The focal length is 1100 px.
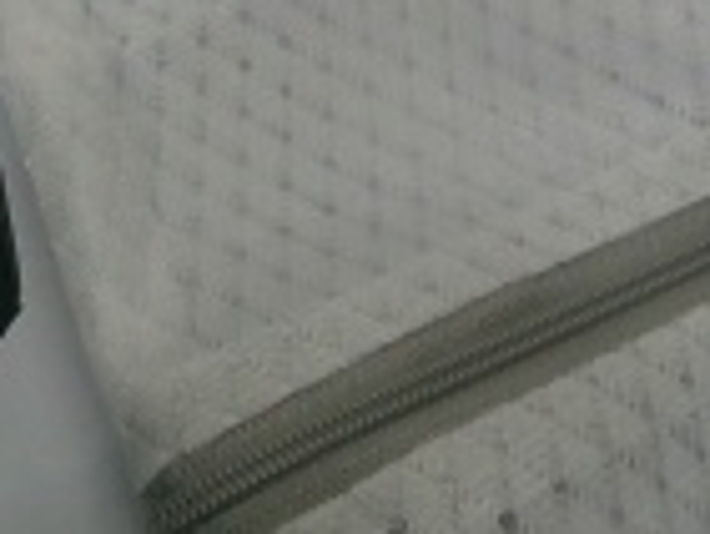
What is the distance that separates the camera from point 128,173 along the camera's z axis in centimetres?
14.8

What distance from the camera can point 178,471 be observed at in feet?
0.432

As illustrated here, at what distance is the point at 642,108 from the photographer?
14.9 centimetres

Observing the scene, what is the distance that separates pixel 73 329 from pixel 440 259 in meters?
0.048

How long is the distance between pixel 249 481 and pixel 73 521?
0.072ft

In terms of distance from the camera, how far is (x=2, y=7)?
0.525ft

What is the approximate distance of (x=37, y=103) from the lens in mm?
154

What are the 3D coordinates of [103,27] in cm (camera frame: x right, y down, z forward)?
(-3.6, -3.5, 15.7)

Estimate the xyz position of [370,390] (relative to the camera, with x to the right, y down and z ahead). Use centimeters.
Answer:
(0.2, 1.4, 13.3)

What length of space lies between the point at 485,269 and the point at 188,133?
0.147 ft

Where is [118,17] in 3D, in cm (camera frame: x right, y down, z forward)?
(-3.4, -3.6, 15.8)

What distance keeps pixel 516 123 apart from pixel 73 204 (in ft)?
0.198

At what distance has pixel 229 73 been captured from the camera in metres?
0.153

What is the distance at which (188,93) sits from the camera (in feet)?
0.500

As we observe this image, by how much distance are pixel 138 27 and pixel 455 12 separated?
1.81 inches

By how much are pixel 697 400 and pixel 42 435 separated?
3.13 inches

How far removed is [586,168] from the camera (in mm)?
145

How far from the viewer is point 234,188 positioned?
0.146 meters
